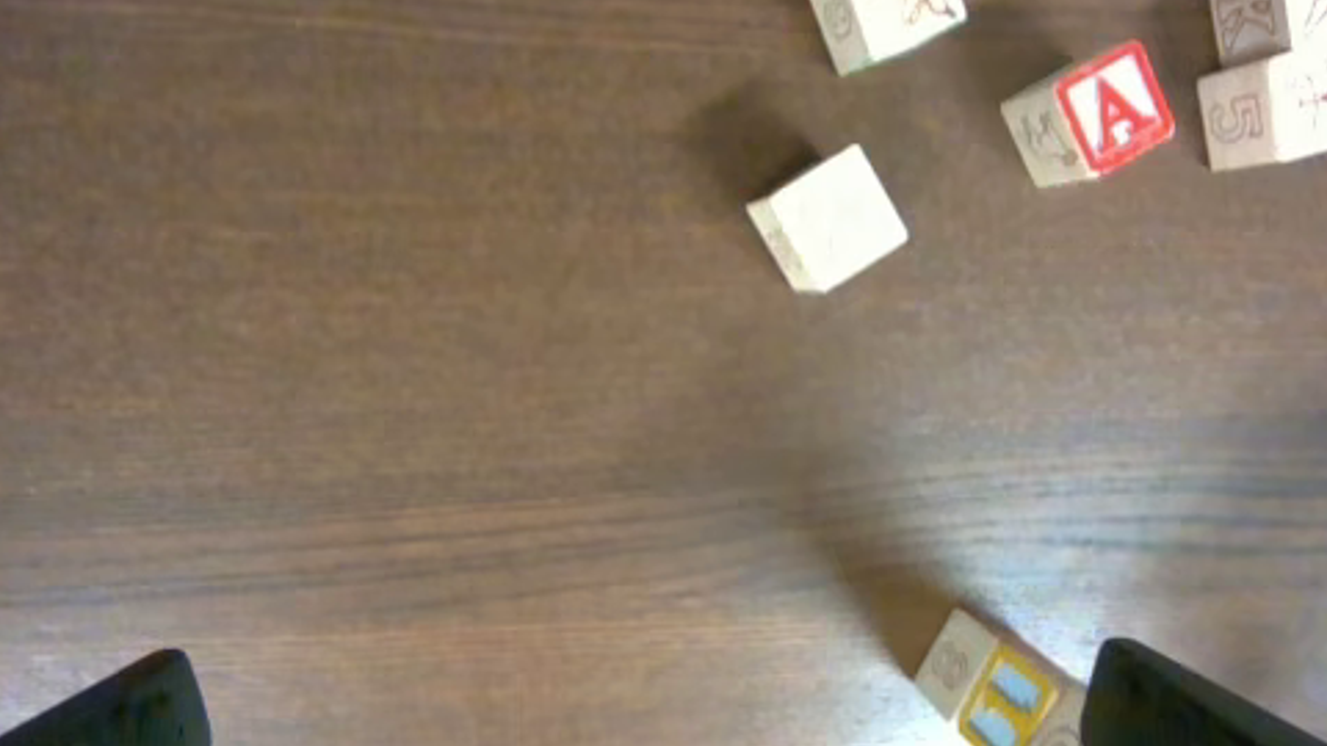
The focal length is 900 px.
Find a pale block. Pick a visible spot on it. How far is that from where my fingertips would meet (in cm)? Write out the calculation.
Where the fingertips would meet: at (644, 695), depth ≈ 9.5 cm
Pale block: at (830, 225), depth ≈ 24.9 cm
Forward = object depth - fingertip depth = 24.9 - 9.5 = 15.4 cm
Right of the fingertips ≈ 5.0 cm
Down from the fingertips ≈ -7.6 cm
Straight-line distance = sqrt(forward^2 + right^2 + down^2) = sqrt(15.4^2 + 5.0^2 + (-7.6)^2) = 17.9 cm
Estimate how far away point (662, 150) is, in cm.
27.1
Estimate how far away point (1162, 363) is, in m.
0.300
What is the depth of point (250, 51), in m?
0.254
